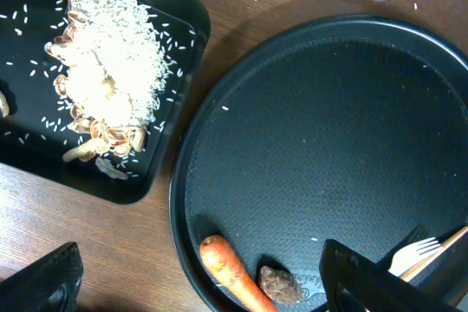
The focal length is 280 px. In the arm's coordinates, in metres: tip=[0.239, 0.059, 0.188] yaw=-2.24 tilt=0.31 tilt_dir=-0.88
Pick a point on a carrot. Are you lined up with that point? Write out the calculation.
Carrot: pixel (223, 263)
Where the gripper would land: (190, 161)
Error right in the picture ≈ 0.031 m
Error up in the picture ≈ -0.098 m
Picture right, in the arm's axes = (cos(yaw), sin(yaw)) = (cos(-2.24), sin(-2.24)) = (-0.620, -0.784)
Picture up, in the arm's axes = (-sin(yaw), cos(yaw)) = (0.784, -0.620)
Move = error right × picture right + error up × picture up = 0.031 × (-0.620, -0.784) + (-0.098) × (0.784, -0.620) = (-0.096, 0.036) m
Goal = tip + move = (0.239, 0.059) + (-0.096, 0.036) = (0.143, 0.095) m
Length of the move = √((-0.096)² + 0.036²) = 0.103 m
Lined up (within 0.02 m)? 0.103 ≥ 0.02, so no
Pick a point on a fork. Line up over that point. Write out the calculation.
Fork: pixel (421, 250)
Where the gripper would land: (190, 161)
Error right in the picture ≈ 0.267 m
Error up in the picture ≈ -0.105 m
Picture right, in the arm's axes = (cos(yaw), sin(yaw)) = (cos(-2.24), sin(-2.24)) = (-0.620, -0.784)
Picture up, in the arm's axes = (-sin(yaw), cos(yaw)) = (0.784, -0.620)
Move = error right × picture right + error up × picture up = 0.267 × (-0.620, -0.784) + (-0.105) × (0.784, -0.620) = (-0.248, -0.144) m
Goal = tip + move = (0.239, 0.059) + (-0.248, -0.144) = (-0.009, -0.085) m
Length of the move = √((-0.248)² + (-0.144)²) = 0.287 m
Lined up before the move (within 0.02 m)? 0.287 ≥ 0.02, so no
